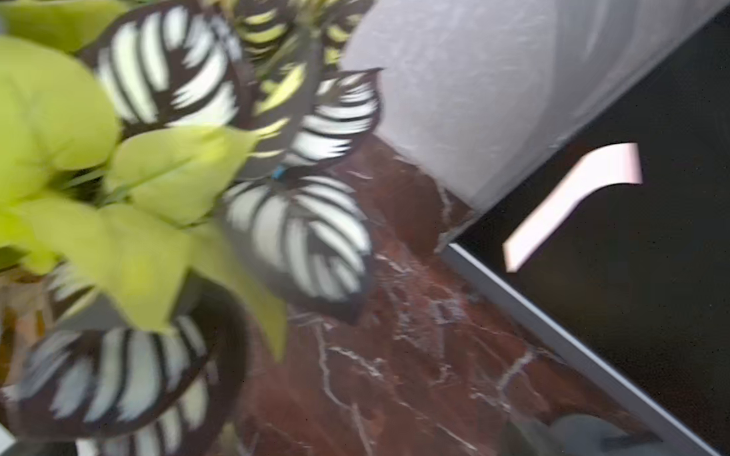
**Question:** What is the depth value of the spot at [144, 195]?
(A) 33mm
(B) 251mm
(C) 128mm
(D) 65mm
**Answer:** (C) 128mm

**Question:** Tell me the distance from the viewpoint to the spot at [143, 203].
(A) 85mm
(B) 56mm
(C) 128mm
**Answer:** (C) 128mm

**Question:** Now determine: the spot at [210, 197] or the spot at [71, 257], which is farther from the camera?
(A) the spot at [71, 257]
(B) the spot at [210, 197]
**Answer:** (B) the spot at [210, 197]

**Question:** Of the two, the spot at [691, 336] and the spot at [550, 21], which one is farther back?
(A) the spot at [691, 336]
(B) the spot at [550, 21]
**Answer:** (B) the spot at [550, 21]

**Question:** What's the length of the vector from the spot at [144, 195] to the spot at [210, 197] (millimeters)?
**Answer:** 20mm

